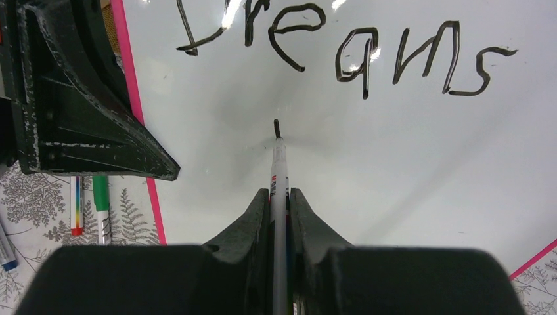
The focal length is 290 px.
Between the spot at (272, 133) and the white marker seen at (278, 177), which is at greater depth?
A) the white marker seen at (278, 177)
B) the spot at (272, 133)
B
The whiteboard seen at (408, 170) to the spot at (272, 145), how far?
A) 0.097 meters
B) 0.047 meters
A
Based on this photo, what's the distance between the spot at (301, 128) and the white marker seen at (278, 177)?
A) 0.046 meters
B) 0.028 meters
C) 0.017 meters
A
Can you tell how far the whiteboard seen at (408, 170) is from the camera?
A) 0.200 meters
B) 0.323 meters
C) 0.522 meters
A
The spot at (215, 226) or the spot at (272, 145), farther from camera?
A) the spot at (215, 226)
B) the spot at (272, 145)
A
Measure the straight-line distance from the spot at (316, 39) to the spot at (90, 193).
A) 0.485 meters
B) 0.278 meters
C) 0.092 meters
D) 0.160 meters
B
